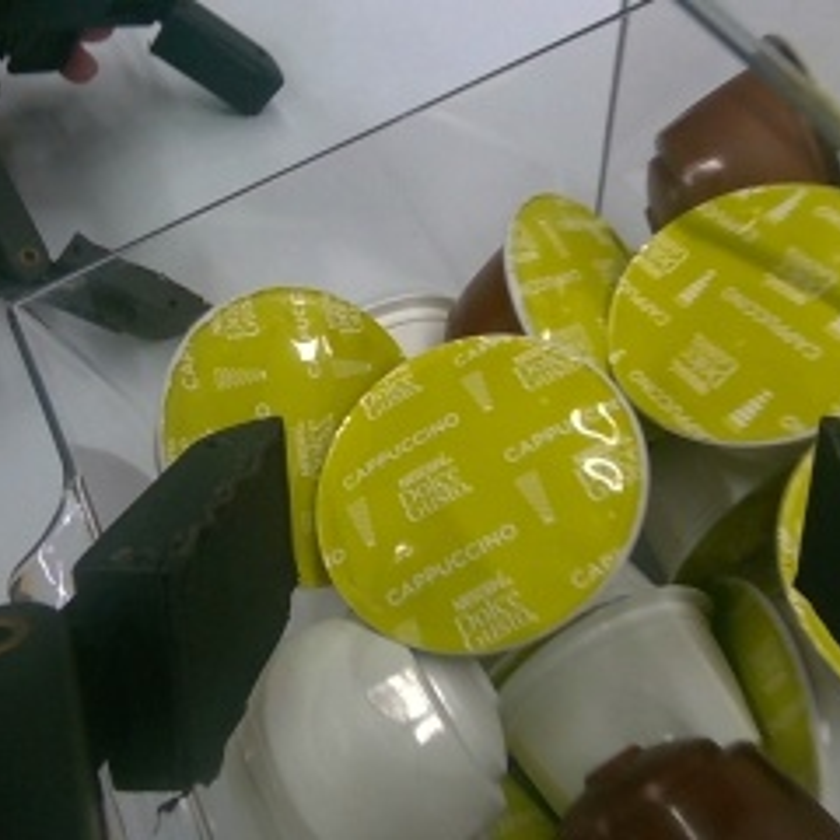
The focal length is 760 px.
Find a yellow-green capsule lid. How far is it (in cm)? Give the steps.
Pixel: (484, 477)
Edge pixels: (320, 495), (645, 495)
Apparent size = 645 - 320 = 325 px
True size: about 5.2 cm
Depth = focal length * true size / apparent size = 760 * 5.2 / 325 = 12.2 cm
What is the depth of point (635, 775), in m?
0.10
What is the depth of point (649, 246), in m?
0.15
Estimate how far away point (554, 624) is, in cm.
10.4
